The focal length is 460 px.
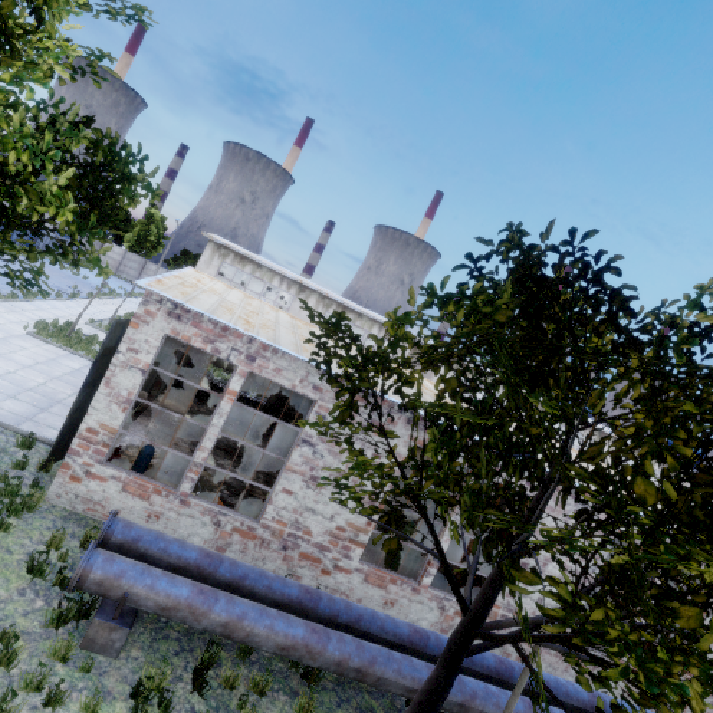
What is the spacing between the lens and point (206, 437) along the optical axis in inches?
402

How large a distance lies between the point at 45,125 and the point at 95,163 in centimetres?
93

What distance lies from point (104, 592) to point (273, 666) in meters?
3.48

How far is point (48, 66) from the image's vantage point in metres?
4.96

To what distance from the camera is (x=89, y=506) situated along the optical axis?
9.88 m

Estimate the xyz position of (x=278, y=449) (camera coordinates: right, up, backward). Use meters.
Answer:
(-3.56, -4.03, -20.61)

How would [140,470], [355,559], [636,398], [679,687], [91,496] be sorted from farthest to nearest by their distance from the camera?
[355,559]
[140,470]
[91,496]
[679,687]
[636,398]

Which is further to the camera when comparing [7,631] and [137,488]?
[137,488]

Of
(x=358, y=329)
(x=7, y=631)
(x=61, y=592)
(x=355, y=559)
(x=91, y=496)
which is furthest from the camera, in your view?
(x=358, y=329)

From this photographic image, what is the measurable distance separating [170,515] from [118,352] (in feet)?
12.4

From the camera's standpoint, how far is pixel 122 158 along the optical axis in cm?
662

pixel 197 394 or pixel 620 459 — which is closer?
pixel 620 459

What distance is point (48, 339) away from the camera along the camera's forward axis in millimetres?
19423

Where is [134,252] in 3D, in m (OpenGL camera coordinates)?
(-30.56, 14.40, -60.30)

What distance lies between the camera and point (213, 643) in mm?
7829

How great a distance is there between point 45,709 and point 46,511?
4408 millimetres

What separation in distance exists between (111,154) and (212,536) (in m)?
8.17

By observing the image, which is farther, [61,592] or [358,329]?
[358,329]

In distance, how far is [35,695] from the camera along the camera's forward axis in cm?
605

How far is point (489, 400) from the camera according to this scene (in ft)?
18.6

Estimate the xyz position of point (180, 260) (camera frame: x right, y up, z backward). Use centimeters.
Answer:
(-2477, 1351, -6201)

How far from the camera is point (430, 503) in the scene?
72.3 ft

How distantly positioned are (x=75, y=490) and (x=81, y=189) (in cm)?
656
